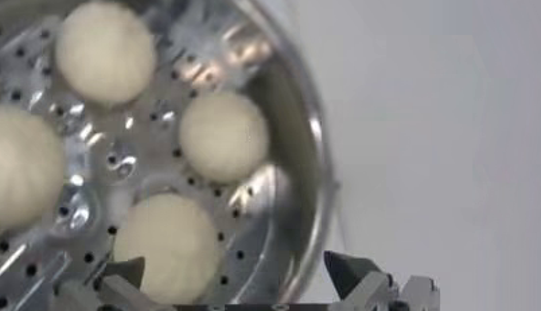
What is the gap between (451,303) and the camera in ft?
1.560

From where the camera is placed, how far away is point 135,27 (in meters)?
0.319

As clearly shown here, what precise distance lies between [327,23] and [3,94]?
0.406 meters

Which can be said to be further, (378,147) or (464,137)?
(378,147)

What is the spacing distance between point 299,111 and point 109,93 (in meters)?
0.144

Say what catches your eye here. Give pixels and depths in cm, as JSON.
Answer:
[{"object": "buns", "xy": [167, 247], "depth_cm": 26.0}]

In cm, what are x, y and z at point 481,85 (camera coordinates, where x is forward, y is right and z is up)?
(46.9, 20.8, 7.0)

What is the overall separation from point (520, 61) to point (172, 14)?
0.322m

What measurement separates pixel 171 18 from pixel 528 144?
341mm

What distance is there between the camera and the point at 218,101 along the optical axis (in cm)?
32.7

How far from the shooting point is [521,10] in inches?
17.32

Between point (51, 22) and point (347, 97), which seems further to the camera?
point (347, 97)

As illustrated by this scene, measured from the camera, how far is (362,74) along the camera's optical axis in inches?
22.39

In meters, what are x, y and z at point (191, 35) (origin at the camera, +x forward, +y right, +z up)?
(0.377, -0.068, 0.103)

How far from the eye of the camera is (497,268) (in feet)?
1.442

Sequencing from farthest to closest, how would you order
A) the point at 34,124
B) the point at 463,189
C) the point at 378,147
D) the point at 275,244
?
the point at 378,147 > the point at 463,189 > the point at 275,244 > the point at 34,124

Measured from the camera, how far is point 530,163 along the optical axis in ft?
1.408

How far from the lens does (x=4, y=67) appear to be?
0.299 meters
